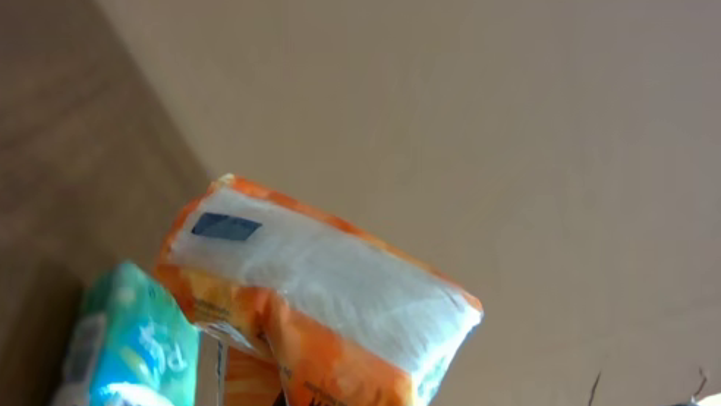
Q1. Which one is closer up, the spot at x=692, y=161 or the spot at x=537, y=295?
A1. spot at x=692, y=161

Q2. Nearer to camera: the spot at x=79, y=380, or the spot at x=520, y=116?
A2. spot at x=79, y=380

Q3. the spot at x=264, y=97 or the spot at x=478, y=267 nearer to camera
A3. spot at x=264, y=97

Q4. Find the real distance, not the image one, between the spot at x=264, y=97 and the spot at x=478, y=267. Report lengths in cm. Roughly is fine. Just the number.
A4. 23

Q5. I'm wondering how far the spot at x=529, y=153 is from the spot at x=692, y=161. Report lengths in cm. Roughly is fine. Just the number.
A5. 13

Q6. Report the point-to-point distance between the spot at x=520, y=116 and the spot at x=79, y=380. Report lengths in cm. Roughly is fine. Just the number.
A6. 32

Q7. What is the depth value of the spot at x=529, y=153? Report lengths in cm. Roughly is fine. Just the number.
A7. 37

